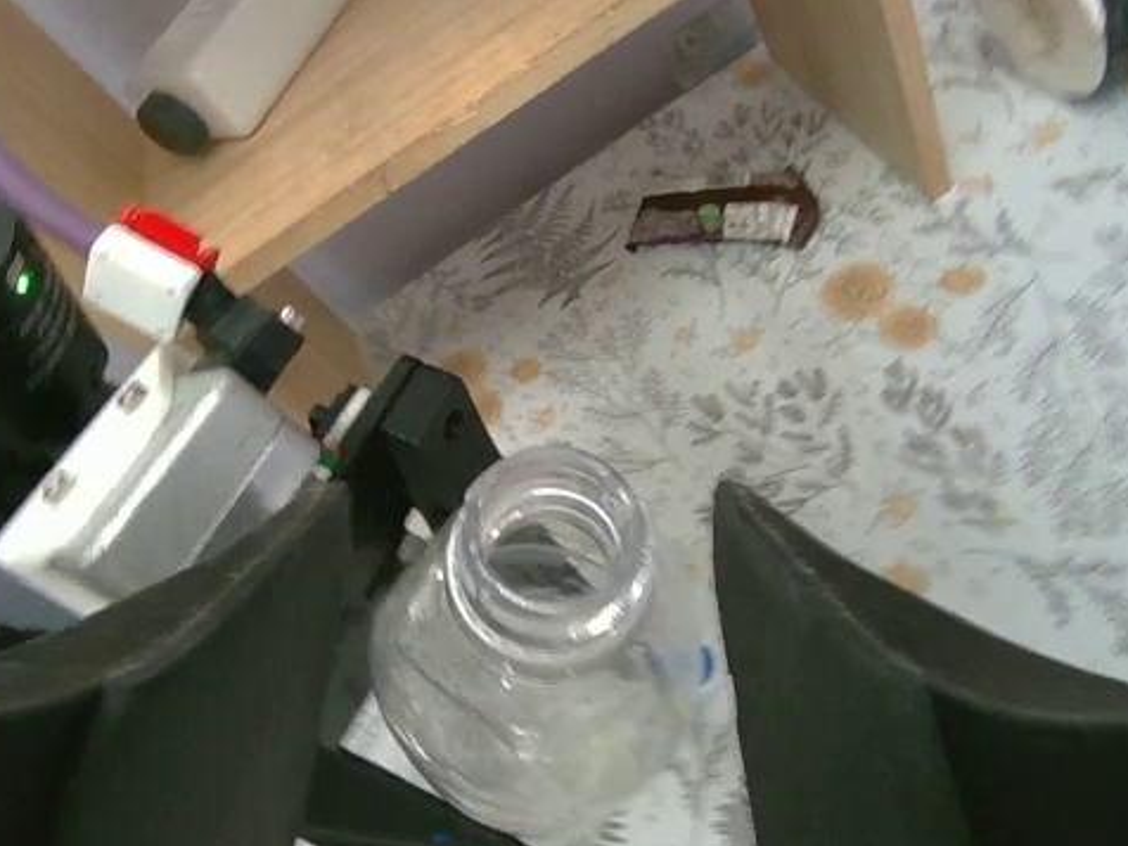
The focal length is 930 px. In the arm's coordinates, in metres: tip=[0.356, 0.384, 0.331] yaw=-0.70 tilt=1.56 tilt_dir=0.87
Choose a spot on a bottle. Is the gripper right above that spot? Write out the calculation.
Bottle: pixel (541, 664)
Spot straight below the gripper: (561, 536)
Offset right in the image: about -0.007 m
Offset up in the image: about -0.019 m
Image right, in the arm's axes = (cos(yaw), sin(yaw)) = (cos(-0.70), sin(-0.70)) = (0.765, -0.644)
Image up, in the arm's axes = (-sin(yaw), cos(yaw)) = (0.644, 0.765)
Move = offset right * image right + offset up * image up = -0.007 * (0.765, -0.644) + (-0.019) * (0.644, 0.765) = (-0.018, -0.010) m
Target = tip + move = (0.356, 0.384) + (-0.018, -0.010) = (0.338, 0.374) m
Distance to move = sqrt((-0.018)^2 + (-0.010)^2) = 0.021 m
Lined up (within 0.02 m)? 0.021 >= 0.02, so no
